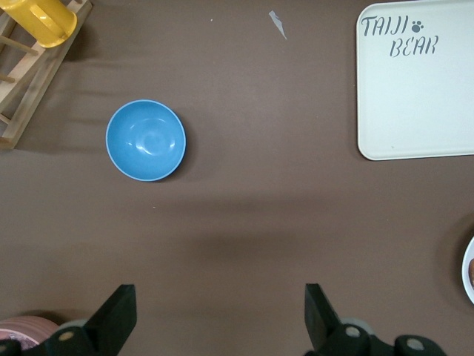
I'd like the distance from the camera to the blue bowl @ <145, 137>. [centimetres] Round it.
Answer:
51 cm
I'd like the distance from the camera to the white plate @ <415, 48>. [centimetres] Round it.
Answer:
49 cm
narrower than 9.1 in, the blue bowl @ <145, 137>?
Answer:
yes
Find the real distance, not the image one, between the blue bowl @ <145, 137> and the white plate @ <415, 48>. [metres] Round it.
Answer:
0.50 m
